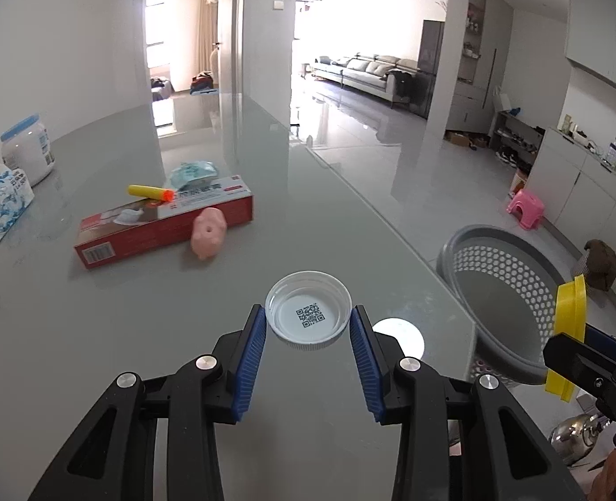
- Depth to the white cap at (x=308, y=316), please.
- 126 millimetres.
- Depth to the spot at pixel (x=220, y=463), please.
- 129 millimetres.
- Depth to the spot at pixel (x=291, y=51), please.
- 1807 millimetres.
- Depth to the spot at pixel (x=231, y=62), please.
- 1941 millimetres.
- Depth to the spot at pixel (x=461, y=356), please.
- 195 millimetres.
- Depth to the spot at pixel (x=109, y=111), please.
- 1415 millimetres.
